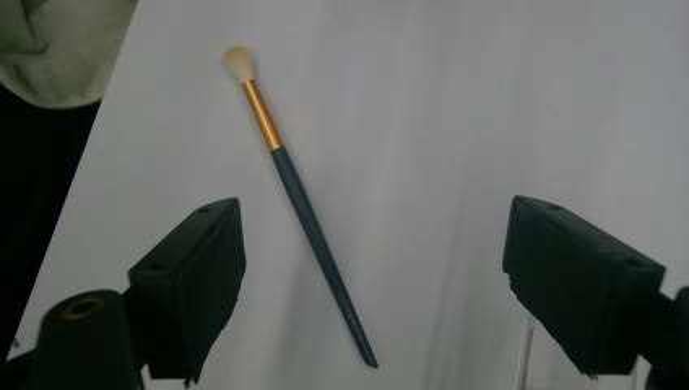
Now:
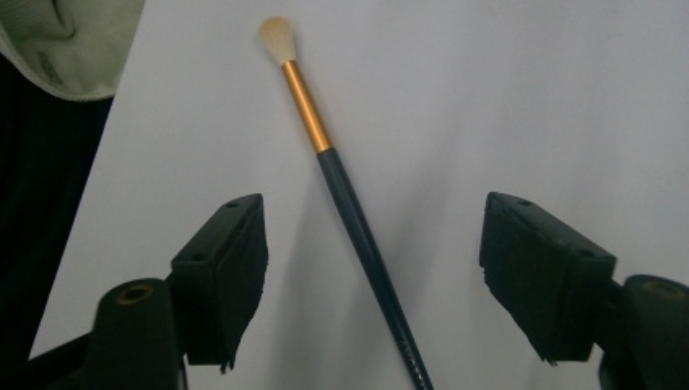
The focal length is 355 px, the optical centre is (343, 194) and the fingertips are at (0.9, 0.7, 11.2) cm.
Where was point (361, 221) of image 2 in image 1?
[311, 215]
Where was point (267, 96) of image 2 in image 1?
[231, 108]
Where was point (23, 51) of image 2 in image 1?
[4, 64]
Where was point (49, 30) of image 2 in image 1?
[23, 44]
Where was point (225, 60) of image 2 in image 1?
[195, 78]
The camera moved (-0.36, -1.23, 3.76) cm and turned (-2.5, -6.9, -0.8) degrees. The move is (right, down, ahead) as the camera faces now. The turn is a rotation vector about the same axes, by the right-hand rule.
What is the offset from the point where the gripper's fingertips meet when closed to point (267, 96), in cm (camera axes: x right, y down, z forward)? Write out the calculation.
Match in image 1: (231, 108)
Lens distortion: small, but the shift is too small to rely on once the turn is undone
Estimated depth ≈ 13.6 cm
Right of the camera = (x − centre x) × depth / focal length = (267 − 343) × 13.6 / 355 = -2.9 cm
Down from the camera = (y − centre y) × depth / focal length = (96 − 194) × 13.6 / 355 = -3.8 cm
From the fingertips = (right, down, depth) − fingertips = (-2.9, -3.8, 13.6) − (0.9, 0.7, 11.2) = (-3.8, -4.5, 2.4) cm
Is that point where the fingertips would close? no
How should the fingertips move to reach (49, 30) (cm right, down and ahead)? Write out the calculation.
Match in image 1: (23, 44)
Lens distortion: small
Corrected for the turn = (23, 44) rotated by (2.5, 6.9, 0.8) degrees = (90, 36)
Shift in x = 90 − 49 = 41 px
Pixels from centre = 90 − 343 = -253 px
Depth = (focal length × move right − pixels from centre × move ahead) / shift = (355 × (-0.36) − (-253) × 3.76) / 41 = (-127.8 − (-951.28)) / 41 = 823.48 / 41 = 20.1 cm
Right of the camera ≈ -16.8 cm
Down from the camera ≈ -9.4 cm
From the fingertips = (right, down, depth) − fingertips = (-16.8, -9.4, 20.1) − (0.9, 0.7, 11.2) = (-17.7, -10.1, 8.9) cm
Is that point where the fingertips would close? no
